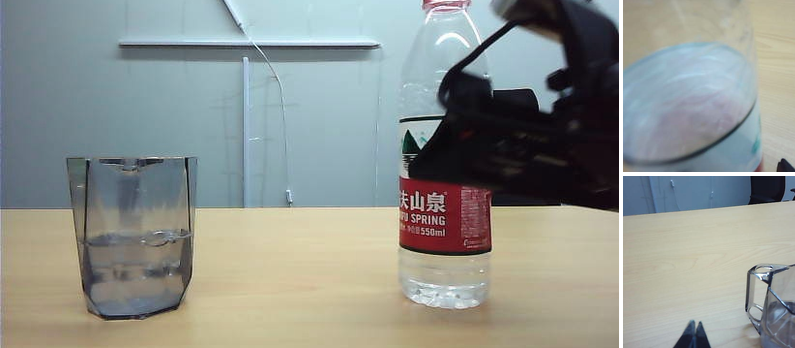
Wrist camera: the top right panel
> What's the range from the camera to the spot at (762,16)?
Approximately 38.5 cm.
> 20 cm: is the spot at (740,9) farther than that from the camera? (yes/no)
Yes.
> Identify the one closer to the camera: the spot at (653,33) or the spot at (685,168).
The spot at (685,168).
> Relative to the camera, is the spot at (650,57) nearer than the spot at (781,146)? (yes/no)
No.
> At what distance from the camera does the spot at (784,24) appear?
Approximately 35.2 cm.
